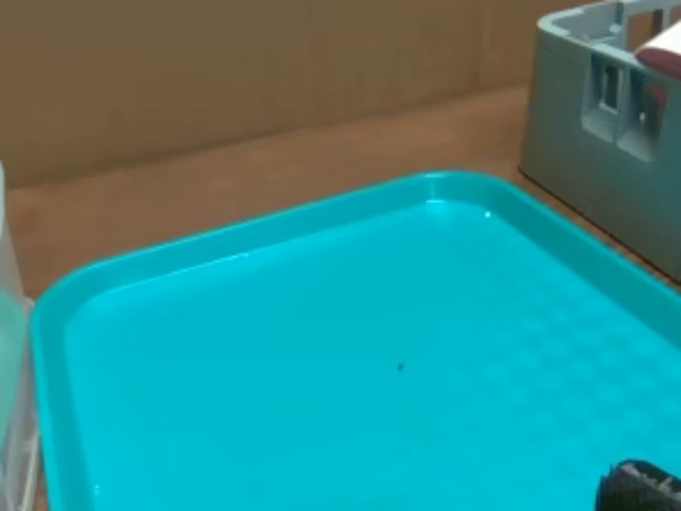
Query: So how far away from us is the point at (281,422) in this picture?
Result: ~34.2 cm.
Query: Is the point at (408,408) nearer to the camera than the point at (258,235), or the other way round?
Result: The point at (408,408).
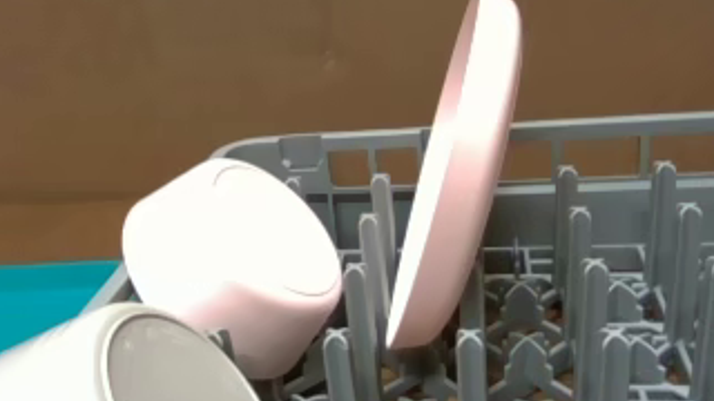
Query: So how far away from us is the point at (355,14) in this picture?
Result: ~58.7 cm.
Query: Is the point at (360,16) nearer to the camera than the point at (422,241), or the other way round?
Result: The point at (422,241).
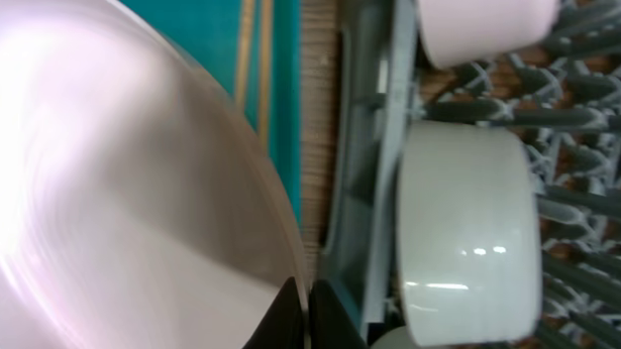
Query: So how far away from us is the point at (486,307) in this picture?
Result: ~13.0 cm.
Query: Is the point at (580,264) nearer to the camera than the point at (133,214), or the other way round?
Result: The point at (133,214).
